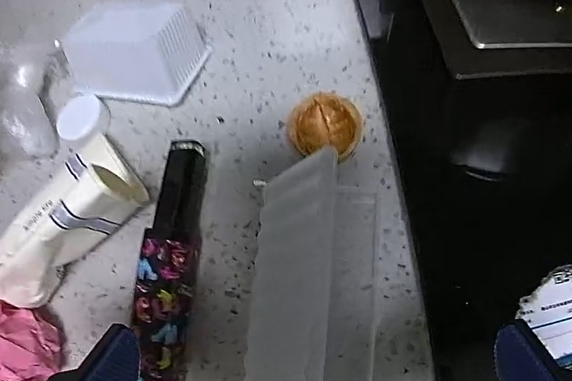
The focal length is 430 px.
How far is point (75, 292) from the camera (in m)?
0.19
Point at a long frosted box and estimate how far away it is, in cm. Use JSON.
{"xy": [315, 293], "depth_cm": 14.5}
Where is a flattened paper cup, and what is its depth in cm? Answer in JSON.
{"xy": [64, 230], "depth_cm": 15.3}
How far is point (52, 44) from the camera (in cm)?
25.8
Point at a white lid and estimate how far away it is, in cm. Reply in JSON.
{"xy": [83, 119], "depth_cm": 21.6}
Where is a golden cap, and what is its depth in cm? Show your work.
Location: (325, 126)
Edges: (287, 119), (362, 131)
Size in the image = √((362 - 287)² + (131 - 119)²) = 76 px
Actual size ≈ 3.6 cm
Depth = focal length · actual size / size in the image = 430 · 3.6 / 76 = 20.4 cm
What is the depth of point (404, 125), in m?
0.20
